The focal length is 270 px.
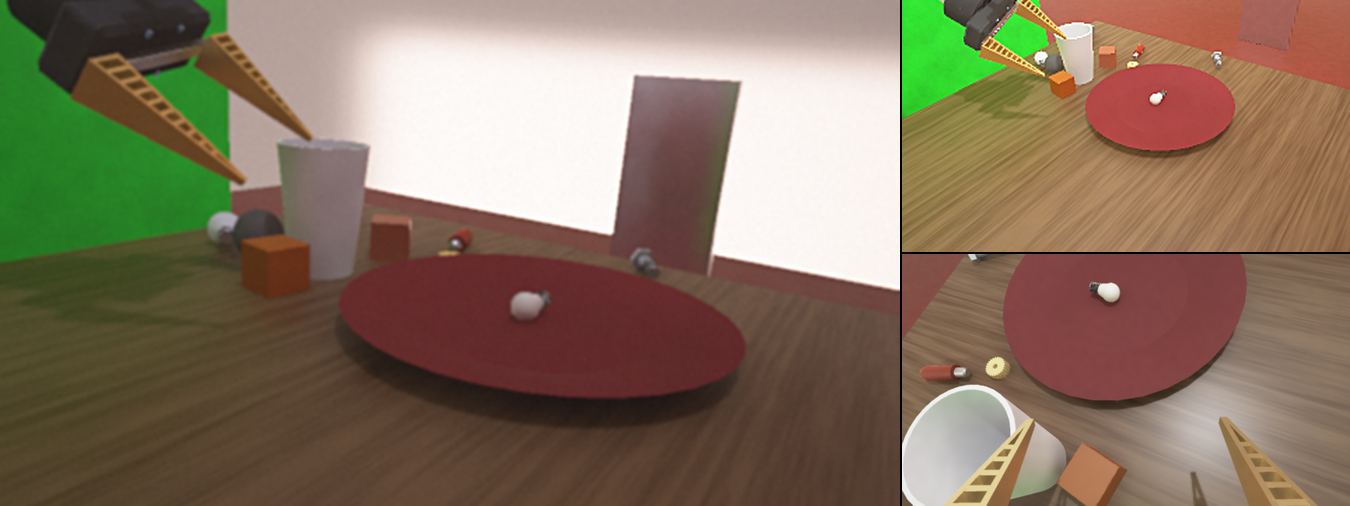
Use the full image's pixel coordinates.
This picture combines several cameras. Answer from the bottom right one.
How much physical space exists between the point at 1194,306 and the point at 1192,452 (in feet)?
0.47

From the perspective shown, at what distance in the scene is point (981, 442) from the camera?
0.21 meters

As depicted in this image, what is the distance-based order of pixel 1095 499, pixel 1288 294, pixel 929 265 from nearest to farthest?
pixel 1095 499
pixel 1288 294
pixel 929 265

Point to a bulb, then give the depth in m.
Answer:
[1105,290], 0.285 m

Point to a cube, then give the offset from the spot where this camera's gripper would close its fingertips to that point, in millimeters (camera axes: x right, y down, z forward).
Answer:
[1091, 476], offset (-26, 50, 58)

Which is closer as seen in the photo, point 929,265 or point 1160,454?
point 1160,454

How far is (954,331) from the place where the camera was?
0.33 m

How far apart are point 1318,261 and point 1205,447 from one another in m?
0.23

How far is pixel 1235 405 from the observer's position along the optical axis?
0.786 feet

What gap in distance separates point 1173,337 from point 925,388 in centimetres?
27.9

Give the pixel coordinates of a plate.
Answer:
[1127,331]

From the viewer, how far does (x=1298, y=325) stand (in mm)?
257

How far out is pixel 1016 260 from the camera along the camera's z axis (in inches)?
14.09

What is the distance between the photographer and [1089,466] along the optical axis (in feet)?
0.68

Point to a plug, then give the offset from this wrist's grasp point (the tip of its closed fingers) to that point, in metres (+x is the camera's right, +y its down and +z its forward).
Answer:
(944, 372), offset (-0.192, -0.030, 0.143)

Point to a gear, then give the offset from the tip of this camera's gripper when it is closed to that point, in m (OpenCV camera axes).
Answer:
(998, 368), offset (-0.134, -0.034, 0.141)

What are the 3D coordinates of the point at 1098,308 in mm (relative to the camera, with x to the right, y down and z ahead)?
(-30, -78, 300)

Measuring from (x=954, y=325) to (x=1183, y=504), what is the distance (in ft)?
1.07

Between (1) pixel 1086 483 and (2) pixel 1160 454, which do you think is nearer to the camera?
(1) pixel 1086 483

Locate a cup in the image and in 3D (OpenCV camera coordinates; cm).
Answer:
(969, 443), at (-11.7, 4.7, 20.3)

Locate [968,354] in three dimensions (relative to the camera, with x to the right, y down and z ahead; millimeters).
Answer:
(-182, -30, 313)

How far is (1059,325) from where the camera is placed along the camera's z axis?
301 mm

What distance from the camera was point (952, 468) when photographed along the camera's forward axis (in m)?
0.19
